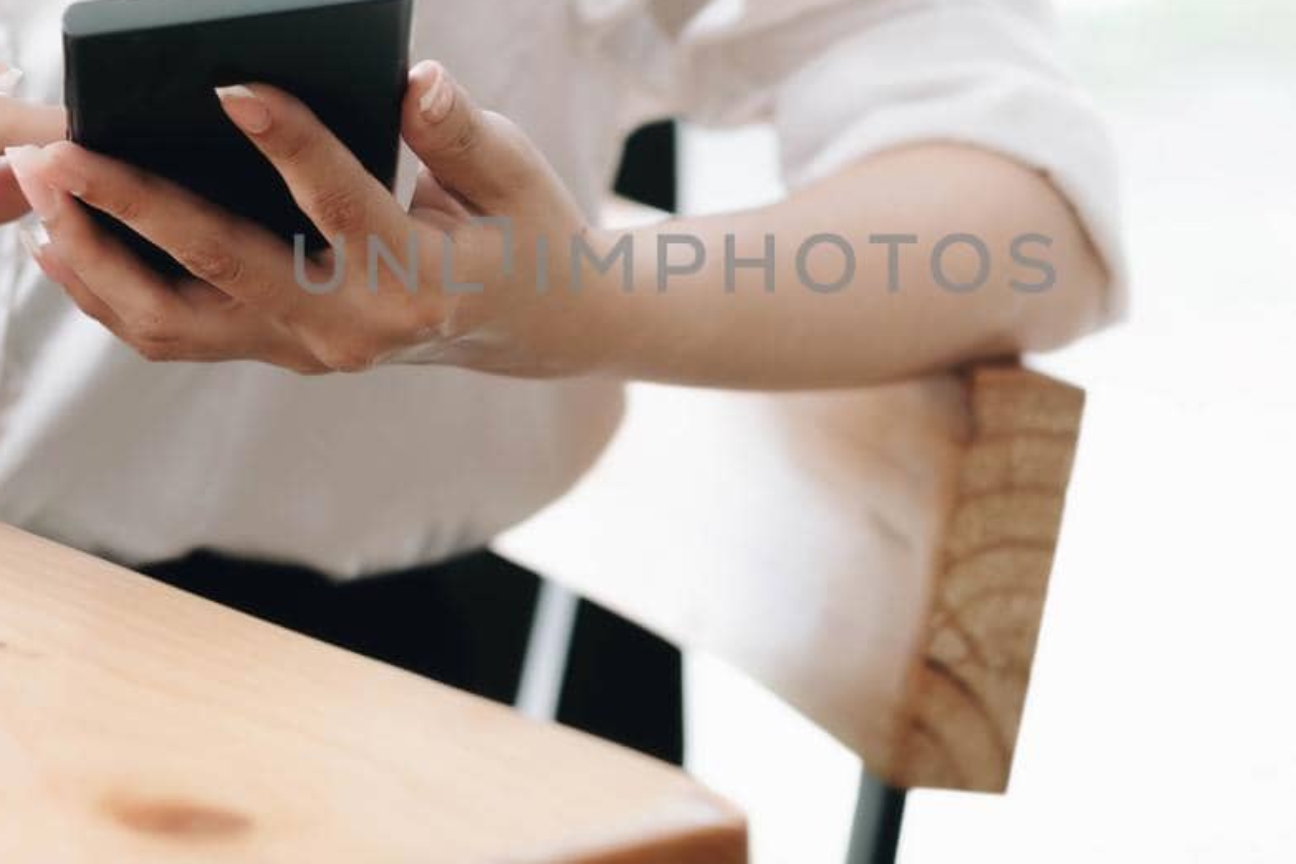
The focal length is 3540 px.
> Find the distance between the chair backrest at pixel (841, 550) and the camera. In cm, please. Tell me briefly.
In camera coordinates, the chair backrest at pixel (841, 550) has a depth of 113.1 centimeters.
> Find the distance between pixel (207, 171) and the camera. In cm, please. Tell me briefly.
In camera coordinates, pixel (207, 171) has a depth of 97.6 centimeters.
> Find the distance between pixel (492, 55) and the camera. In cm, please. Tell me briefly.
In camera coordinates, pixel (492, 55) has a depth of 137.9 centimeters.
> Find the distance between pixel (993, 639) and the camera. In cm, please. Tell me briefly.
In camera coordinates, pixel (993, 639) has a depth of 104.6 centimeters.
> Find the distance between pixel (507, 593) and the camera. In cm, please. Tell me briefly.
In camera coordinates, pixel (507, 593) has a depth of 146.5 centimeters.
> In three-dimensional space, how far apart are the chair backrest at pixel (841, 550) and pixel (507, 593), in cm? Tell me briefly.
The distance separating the chair backrest at pixel (841, 550) and pixel (507, 593) is roughly 35.8 centimeters.
